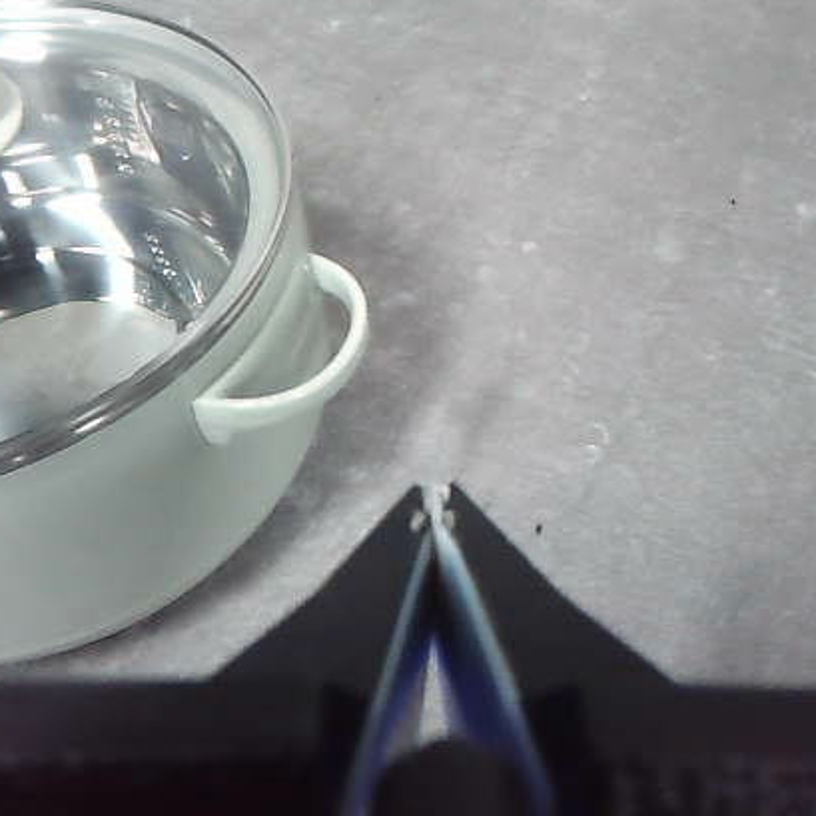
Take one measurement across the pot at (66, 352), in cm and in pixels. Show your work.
Physical size ~ 25.1 cm
Opposite edges: (73, 2), (73, 645)
Size in pixels = 645 - 2 = 643 px
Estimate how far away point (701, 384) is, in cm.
42.7
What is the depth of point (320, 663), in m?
0.081
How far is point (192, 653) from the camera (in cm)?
34.8
